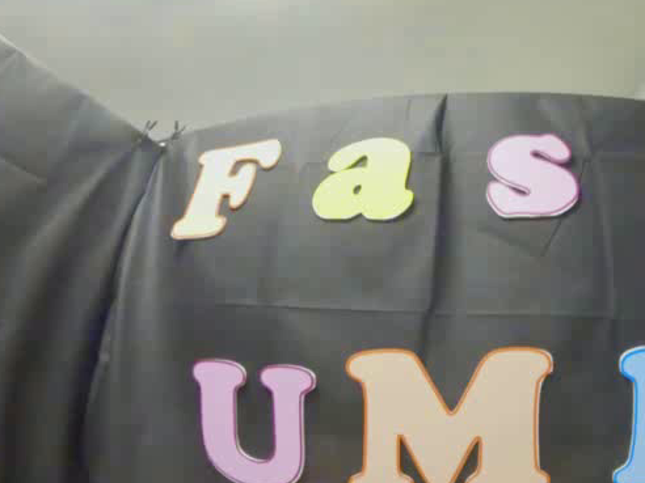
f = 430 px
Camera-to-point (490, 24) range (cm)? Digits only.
163.3
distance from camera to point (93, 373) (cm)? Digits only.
97.5
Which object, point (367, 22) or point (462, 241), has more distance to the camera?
point (367, 22)
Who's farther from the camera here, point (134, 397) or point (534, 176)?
point (134, 397)
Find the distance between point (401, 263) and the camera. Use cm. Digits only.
80.1
